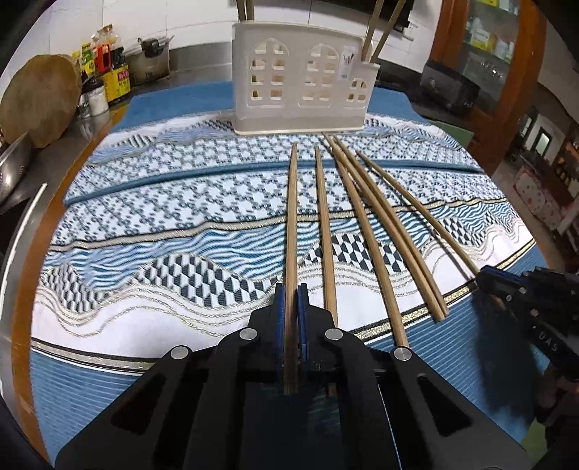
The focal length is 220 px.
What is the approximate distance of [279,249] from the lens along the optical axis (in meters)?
0.156

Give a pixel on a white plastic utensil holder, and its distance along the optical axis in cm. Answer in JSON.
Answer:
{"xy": [300, 80], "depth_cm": 21.2}

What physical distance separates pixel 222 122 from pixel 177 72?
79.0 centimetres

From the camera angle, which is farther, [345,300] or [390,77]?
[390,77]

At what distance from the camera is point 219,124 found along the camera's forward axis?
0.874 feet

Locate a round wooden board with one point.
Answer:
[40, 98]

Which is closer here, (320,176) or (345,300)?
(345,300)

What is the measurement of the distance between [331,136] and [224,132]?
0.455ft

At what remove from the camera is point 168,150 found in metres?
0.218

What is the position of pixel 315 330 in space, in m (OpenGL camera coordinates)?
(0.010, -0.039, -0.084)

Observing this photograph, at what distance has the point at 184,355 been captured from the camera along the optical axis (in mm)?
60

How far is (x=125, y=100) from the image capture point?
1.452ft

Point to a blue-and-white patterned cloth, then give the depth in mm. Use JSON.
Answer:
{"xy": [181, 203], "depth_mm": 173}

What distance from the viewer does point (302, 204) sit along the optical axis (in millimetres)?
187

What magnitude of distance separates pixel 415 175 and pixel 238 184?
0.696 ft

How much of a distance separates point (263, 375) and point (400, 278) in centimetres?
12.7

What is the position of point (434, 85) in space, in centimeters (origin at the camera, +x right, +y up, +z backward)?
(71.5, 74.7, -76.2)

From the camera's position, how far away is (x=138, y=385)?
0.043 m

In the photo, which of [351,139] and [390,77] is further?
[390,77]

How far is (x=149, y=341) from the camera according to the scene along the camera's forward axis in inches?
4.09
